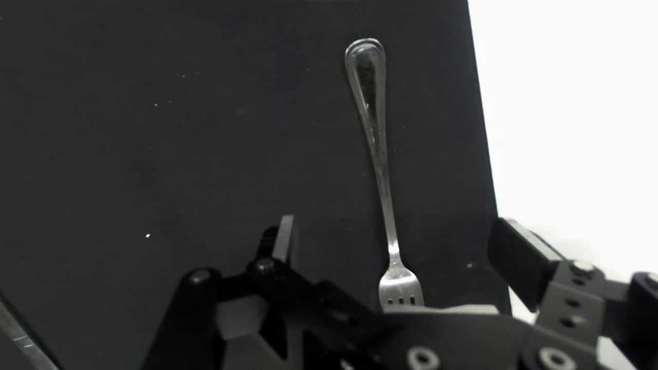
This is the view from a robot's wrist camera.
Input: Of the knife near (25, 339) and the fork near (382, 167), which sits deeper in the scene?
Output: the knife
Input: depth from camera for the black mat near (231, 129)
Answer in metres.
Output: roughly 0.189 m
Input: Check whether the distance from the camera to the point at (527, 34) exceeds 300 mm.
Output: nope
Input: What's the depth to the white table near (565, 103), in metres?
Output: roughly 0.181 m
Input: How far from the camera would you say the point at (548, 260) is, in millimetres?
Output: roughly 119 mm
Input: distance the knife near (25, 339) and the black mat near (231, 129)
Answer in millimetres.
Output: roughly 207 mm
